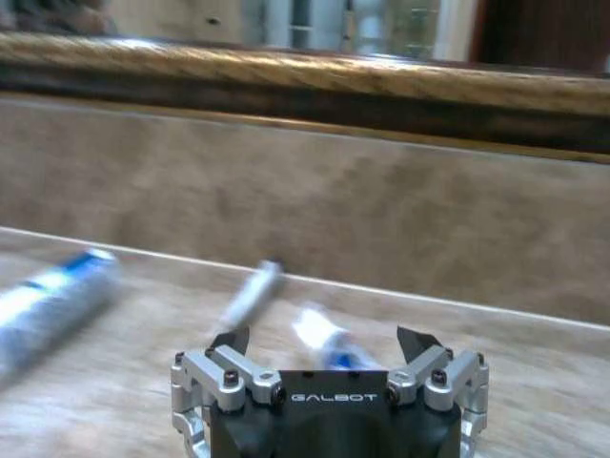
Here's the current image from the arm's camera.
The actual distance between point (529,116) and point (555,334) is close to 15.4 cm.
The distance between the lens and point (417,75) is 27.0 cm.
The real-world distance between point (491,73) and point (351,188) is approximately 14.0 cm.
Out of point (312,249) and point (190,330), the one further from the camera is point (312,249).
